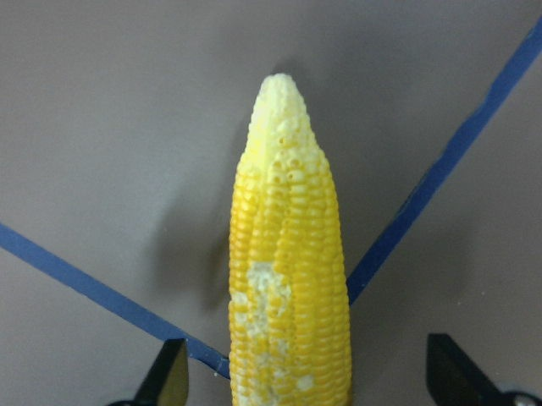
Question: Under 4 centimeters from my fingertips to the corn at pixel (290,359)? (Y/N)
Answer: Y

